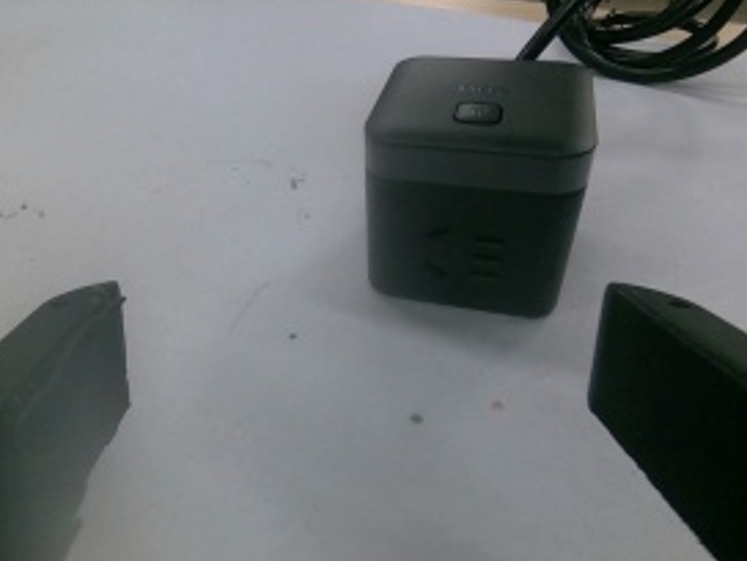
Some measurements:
1. will need to grip the adapter, how wide is it
[A] 175 mm
[B] 56 mm
[C] 99 mm
[B]
